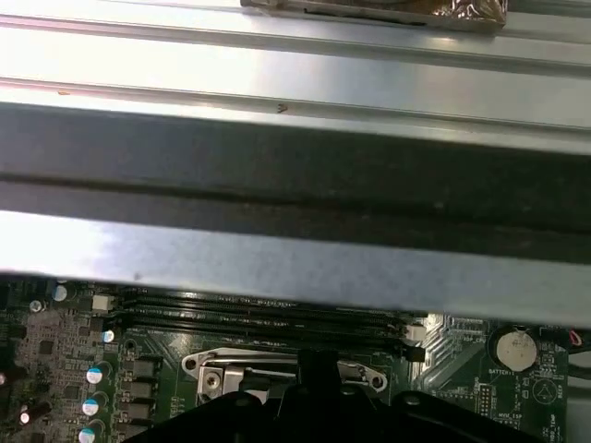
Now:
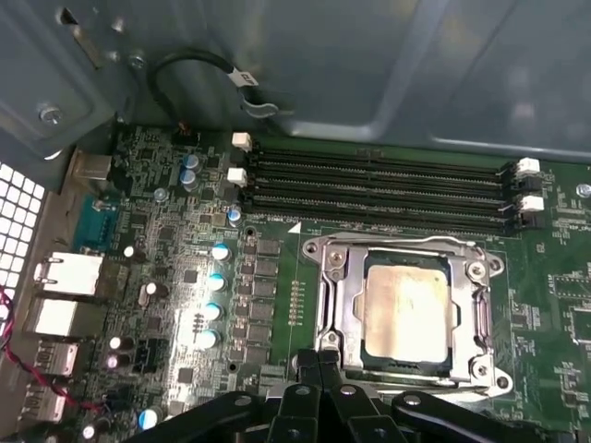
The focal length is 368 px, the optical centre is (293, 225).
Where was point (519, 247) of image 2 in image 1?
[405, 362]
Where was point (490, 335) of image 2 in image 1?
out of view
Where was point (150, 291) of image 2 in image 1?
[24, 420]
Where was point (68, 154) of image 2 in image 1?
out of view
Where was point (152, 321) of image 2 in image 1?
[36, 437]
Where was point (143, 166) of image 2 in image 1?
hidden
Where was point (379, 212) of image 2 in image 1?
[261, 329]
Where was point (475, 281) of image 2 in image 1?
hidden
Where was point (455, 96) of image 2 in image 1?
hidden
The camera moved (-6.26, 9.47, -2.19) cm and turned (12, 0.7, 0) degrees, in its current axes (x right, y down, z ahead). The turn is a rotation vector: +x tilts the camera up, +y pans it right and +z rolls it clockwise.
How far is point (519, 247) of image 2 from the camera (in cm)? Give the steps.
Match in image 1: (405, 362)
Lens distortion: small
Without the rotation = (405, 362) rotated by (-12, -0.7, 0) degrees = (412, 458)
Parallax in y = 458 − 247 = 211 px
Pixels from centre = 458 − 225 = 233 px
Depth = (focal length × move down − pixels from centre × move ahead) ÷ parallax = (368 × 9.47 − 233 × (-2.19)) ÷ 211 = (3484.96 − (-510.27)) ÷ 211 = 3995.23 ÷ 211 = 18.9 cm
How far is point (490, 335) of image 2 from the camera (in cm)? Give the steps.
Match in image 1: out of view, so can't triangulate
Depth ≈ 17.1 cm
